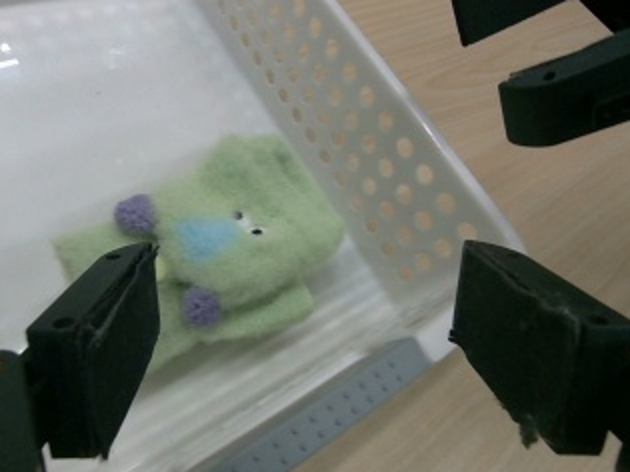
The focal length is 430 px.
**Question:** How far is the spot at (361,395) away from the spot at (581,259)? [cm]
**Answer:** Roughly 24.3 cm.

**Question:** Please compare the spot at (217,365) and the spot at (115,43) and say which is nearer to the camera.
**Answer:** Pretty sure it's the spot at (217,365).

**Question:** What distance is there between the spot at (239,377) and the spot at (237,67)? [cm]
**Answer:** They're about 18.8 cm apart.

**Question:** Guess how far the spot at (377,75) is from the lens. [cm]
**Answer:** 19.0 cm or so.

**Question:** distance from camera to the spot at (581,259)? [cm]
**Answer:** Its depth is about 30.3 cm.

**Question:** What's the depth of the spot at (361,395) in this frame? [cm]
**Answer:** Approximately 12.5 cm.

**Question:** What's the distance from my viewpoint to the spot at (237,67)? [cm]
**Answer:** About 27.0 cm from the camera.

